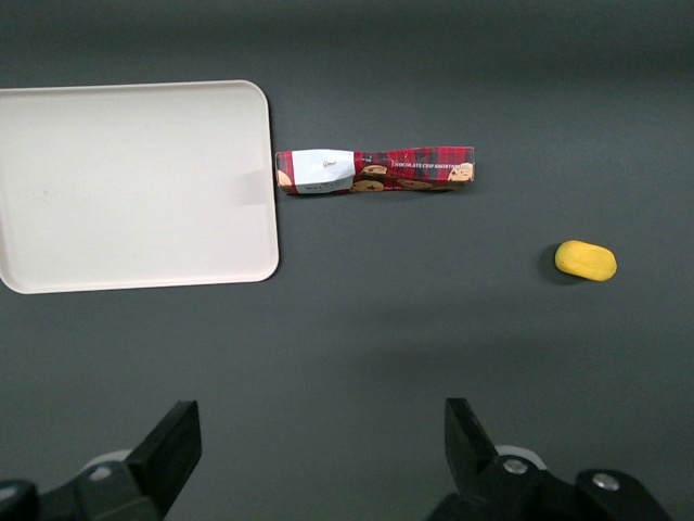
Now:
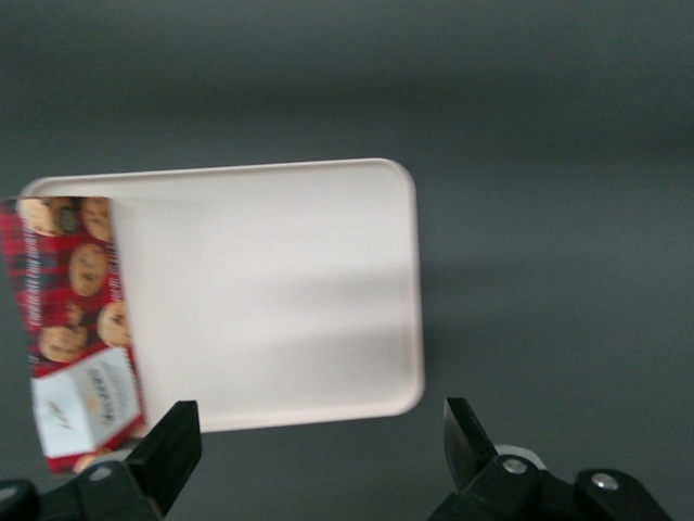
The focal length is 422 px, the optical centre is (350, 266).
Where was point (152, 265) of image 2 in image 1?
[50, 155]
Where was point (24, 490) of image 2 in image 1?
on the gripper
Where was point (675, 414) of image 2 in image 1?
[448, 284]
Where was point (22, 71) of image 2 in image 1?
out of view
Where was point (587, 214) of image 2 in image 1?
[376, 126]
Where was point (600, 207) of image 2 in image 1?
[386, 122]
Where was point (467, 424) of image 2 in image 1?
on the gripper
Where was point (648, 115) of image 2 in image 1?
[422, 52]
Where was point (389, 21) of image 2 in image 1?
out of view
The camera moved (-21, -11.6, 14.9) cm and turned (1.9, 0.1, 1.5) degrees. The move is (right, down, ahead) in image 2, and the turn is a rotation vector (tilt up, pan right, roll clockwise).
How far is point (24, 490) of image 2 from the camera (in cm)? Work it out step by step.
Match in image 1: it moves with the camera, so can't triangulate
Estimated depth ≈ 9.7 cm
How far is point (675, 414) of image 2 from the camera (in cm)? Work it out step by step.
Match in image 1: (448, 284)
Lens distortion: small
Corrected for the turn = (448, 284) rotated by (-1.9, -0.1, -1.5) degrees = (448, 295)
Disparity in x = 448 - 675 = -227 px
Pixels from centre = 448 - 350 = 98 px
Depth = (focal length · move right - pixels from centre · move ahead) / disparity = (422 · (-21) - 98 · 14.9) / (-227) = (-8862 - 1460.2) / (-227) = -10322.2 / (-227) = 45.5 cm
